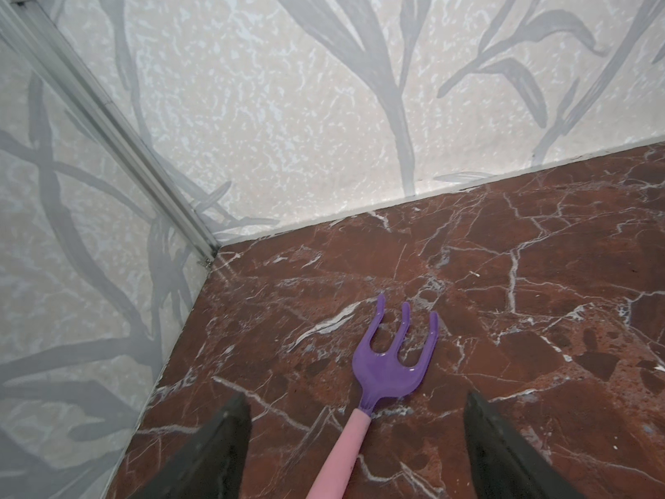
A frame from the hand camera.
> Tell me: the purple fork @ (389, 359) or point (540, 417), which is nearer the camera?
Point (540, 417)
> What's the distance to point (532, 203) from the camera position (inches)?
14.0 in
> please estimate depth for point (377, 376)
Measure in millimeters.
263 mm
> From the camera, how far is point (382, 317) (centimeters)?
31.6 cm
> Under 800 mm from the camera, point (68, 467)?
Yep
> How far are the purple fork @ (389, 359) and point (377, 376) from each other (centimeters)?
2.1 cm
